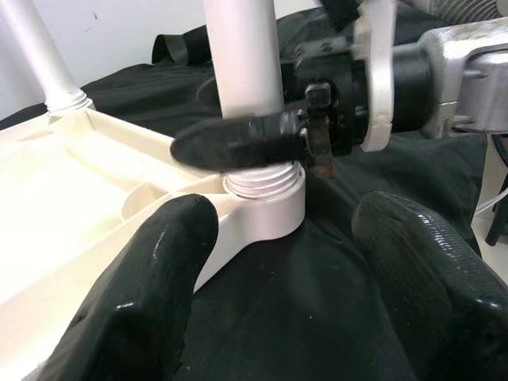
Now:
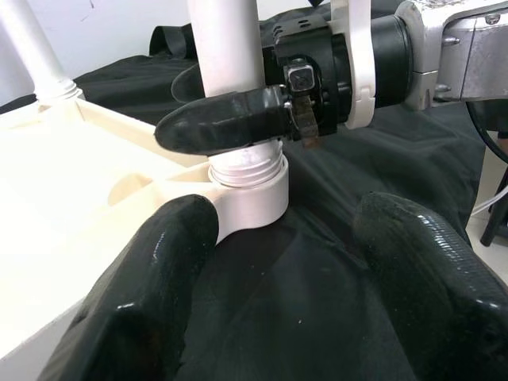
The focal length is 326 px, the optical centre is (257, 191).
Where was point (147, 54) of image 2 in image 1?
[149, 62]
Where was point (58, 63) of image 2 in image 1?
[67, 74]
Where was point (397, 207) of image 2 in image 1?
on the gripper
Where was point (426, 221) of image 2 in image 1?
on the gripper
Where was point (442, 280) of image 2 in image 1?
on the gripper
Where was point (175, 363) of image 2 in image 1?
on the gripper
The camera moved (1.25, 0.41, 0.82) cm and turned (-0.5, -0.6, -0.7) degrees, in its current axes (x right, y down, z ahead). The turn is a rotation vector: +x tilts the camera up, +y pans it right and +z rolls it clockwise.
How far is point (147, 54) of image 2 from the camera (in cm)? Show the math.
In image 1: (149, 62)
Lens distortion: small
Corrected for the turn = (149, 62) rotated by (0.5, 0.6, 0.7) degrees = (154, 58)
Parallax in x = 154 − 147 = 7 px, too small to triangulate
Depth ≈ 62.7 cm
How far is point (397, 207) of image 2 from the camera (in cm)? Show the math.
In image 1: it moves with the camera, so can't triangulate
Depth ≈ 7.9 cm
